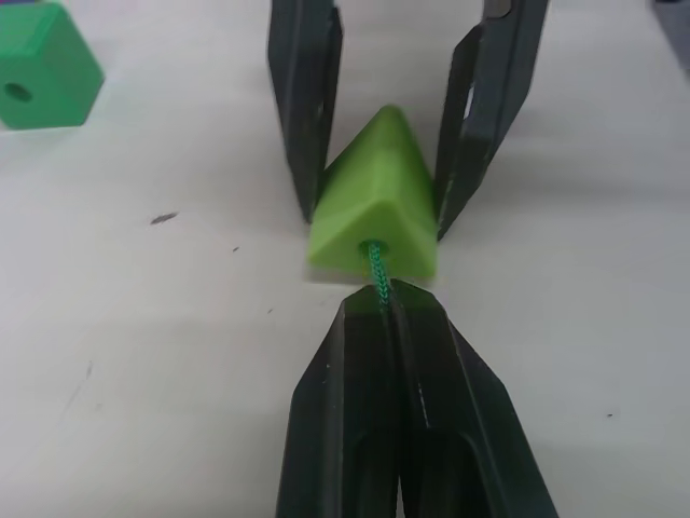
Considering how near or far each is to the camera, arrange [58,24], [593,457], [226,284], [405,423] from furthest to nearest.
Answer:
[58,24]
[226,284]
[593,457]
[405,423]

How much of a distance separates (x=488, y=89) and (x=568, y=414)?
0.073 meters

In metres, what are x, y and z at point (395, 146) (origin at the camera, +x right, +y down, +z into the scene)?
(0.011, -0.026, 0.098)

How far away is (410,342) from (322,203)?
1.97 inches

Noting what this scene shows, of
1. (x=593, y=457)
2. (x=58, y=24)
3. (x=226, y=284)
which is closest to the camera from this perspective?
(x=593, y=457)

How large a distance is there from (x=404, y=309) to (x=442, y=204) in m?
0.036

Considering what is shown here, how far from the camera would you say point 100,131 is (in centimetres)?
15.2

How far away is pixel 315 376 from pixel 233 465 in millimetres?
37

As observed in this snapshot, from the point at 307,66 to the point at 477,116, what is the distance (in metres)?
0.039

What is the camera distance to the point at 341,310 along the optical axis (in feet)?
0.273

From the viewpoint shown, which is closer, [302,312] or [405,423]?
[405,423]

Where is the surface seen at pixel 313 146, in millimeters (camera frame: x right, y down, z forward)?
(-8, -26, 100)

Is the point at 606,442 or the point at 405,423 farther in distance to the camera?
the point at 606,442

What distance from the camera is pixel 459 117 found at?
0.096 meters

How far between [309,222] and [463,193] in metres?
0.040

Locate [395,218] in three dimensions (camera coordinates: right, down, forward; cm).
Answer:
(1.1, -0.8, 9.1)

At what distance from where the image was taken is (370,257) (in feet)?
0.325

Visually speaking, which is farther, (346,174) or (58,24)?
(58,24)

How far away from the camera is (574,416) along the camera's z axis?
0.301 ft

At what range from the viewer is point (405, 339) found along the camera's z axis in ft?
0.229

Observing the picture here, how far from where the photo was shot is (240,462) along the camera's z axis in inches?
3.51

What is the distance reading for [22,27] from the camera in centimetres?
13.4

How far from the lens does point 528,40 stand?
92 millimetres
